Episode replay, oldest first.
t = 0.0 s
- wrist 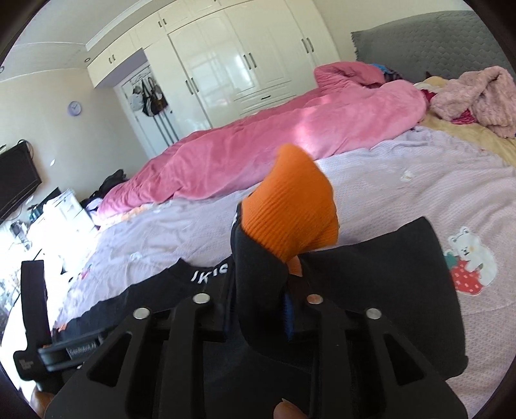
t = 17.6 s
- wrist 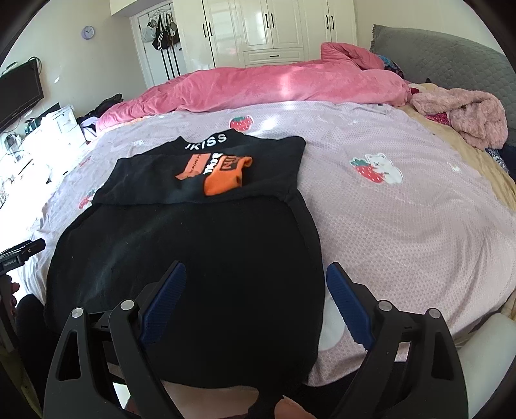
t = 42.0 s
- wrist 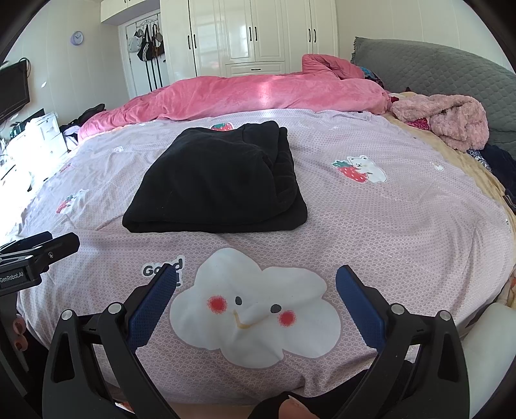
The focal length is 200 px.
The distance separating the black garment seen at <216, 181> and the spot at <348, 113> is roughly 528 millimeters.
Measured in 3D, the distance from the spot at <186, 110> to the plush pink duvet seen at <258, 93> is 237 millimeters.
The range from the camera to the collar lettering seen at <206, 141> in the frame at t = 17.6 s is 387 millimeters.
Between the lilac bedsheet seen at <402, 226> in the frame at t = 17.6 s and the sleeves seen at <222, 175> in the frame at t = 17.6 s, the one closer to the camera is the lilac bedsheet.
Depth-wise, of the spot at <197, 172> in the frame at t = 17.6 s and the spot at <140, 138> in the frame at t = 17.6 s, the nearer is the spot at <197, 172> in the frame at t = 17.6 s.
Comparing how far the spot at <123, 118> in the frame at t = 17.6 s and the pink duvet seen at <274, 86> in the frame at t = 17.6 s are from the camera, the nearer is the pink duvet seen at <274, 86> in the frame at t = 17.6 s.
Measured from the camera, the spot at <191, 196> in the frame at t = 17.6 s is 266 millimeters away.
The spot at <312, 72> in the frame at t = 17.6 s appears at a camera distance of 479 millimeters.
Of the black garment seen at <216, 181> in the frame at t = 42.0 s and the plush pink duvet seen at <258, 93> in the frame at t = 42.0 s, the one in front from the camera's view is the black garment.
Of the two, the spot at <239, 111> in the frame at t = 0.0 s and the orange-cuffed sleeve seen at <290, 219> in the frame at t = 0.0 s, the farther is the spot at <239, 111> in the frame at t = 0.0 s.
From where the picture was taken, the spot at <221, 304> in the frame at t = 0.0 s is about 75 millimeters away.
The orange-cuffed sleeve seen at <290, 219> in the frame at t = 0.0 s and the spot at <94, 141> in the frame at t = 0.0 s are 2960 millimeters apart.
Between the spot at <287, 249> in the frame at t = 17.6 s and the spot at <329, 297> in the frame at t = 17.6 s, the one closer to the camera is the spot at <329, 297> in the frame at t = 17.6 s.
